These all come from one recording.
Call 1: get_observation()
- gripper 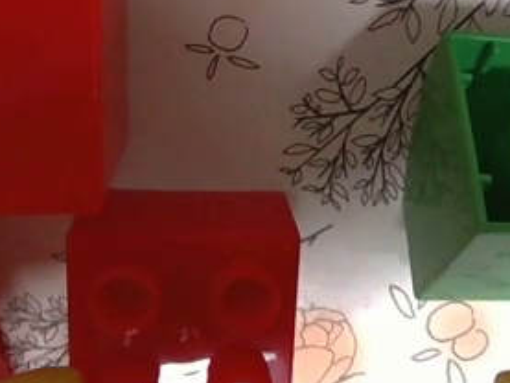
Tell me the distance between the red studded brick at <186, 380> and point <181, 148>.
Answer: approximately 3.5 centimetres
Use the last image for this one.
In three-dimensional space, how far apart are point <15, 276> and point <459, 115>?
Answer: approximately 7.4 centimetres
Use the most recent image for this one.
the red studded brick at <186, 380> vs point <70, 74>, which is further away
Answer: the red studded brick at <186, 380>
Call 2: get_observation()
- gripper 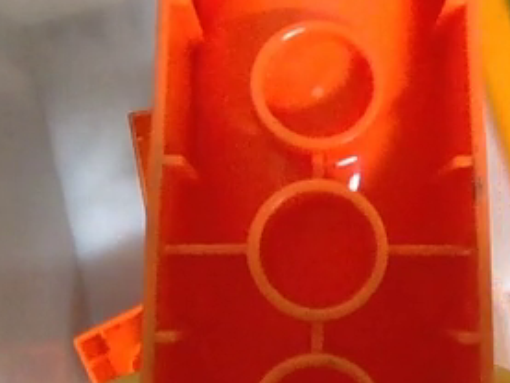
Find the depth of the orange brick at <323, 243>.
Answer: approximately 7.3 centimetres
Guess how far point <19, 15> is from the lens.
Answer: approximately 21.1 centimetres
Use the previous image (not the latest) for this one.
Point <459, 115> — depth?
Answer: approximately 9.5 centimetres
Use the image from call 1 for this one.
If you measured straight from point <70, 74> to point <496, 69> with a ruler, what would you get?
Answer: approximately 6.2 centimetres
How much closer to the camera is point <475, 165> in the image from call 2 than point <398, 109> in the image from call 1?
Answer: 4.8 centimetres
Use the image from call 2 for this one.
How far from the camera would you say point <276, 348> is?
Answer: approximately 7.2 centimetres
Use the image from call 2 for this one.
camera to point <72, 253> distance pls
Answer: approximately 21.8 centimetres
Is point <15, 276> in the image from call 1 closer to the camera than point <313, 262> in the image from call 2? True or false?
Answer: false
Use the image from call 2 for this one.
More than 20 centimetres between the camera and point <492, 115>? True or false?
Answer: false
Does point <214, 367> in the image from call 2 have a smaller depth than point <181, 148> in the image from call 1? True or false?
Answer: true
